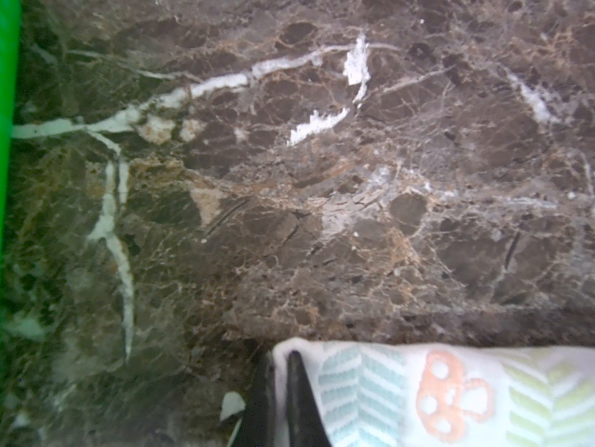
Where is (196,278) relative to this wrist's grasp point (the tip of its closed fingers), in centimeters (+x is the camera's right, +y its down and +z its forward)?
(-3.2, -3.0, 0.3)

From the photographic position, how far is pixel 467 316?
0.113 metres

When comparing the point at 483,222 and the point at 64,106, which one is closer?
the point at 64,106

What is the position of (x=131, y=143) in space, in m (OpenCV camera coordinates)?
(-0.067, -0.030, 0.096)

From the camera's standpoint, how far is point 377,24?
0.115 m

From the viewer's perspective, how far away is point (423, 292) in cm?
11.0

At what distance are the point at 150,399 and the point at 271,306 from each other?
56 millimetres

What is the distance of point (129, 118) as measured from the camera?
9.7cm

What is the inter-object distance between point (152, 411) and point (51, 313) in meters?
0.052

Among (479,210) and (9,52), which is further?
(479,210)

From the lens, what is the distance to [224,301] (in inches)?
3.85

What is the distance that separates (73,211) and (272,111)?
88mm

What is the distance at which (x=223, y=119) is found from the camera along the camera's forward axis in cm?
10.2

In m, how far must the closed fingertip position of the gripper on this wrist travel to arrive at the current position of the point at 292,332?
0.013

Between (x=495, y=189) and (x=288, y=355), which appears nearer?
(x=288, y=355)

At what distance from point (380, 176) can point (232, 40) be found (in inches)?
3.28

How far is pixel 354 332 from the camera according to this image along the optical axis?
0.105 meters

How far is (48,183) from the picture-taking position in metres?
0.090

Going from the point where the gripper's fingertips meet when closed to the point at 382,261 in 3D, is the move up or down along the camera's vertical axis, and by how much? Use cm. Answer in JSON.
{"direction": "up", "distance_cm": 3.6}

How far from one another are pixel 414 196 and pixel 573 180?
7.6 cm

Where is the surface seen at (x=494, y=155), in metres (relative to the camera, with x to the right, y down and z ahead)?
(0.088, -0.029, 0.119)

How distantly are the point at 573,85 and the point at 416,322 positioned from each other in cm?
12.8

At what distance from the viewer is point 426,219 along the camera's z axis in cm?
11.3

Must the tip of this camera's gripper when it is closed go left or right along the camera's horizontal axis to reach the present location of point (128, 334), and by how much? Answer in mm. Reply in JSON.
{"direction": "left", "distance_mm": 57}

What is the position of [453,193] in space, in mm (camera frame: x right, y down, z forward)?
(68, -12, 115)
